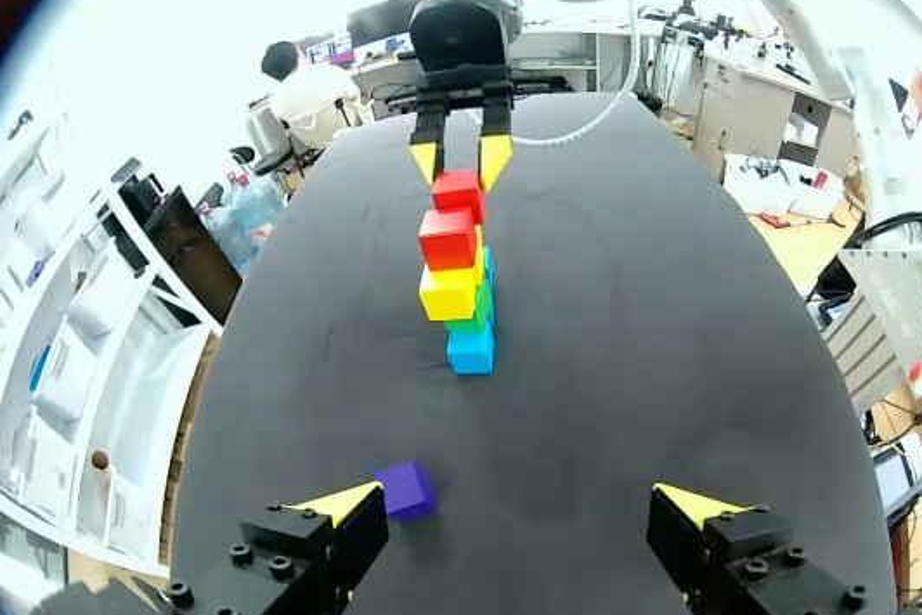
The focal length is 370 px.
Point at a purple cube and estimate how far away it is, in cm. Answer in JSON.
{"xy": [408, 494], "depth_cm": 21.2}
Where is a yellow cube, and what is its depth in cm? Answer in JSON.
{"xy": [448, 291], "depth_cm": 22.4}
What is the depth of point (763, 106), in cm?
123.9
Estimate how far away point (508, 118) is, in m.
0.228
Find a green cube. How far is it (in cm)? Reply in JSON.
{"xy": [458, 326], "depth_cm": 26.5}
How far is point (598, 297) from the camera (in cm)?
32.4
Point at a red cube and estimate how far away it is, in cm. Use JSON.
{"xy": [448, 234], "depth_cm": 20.6}
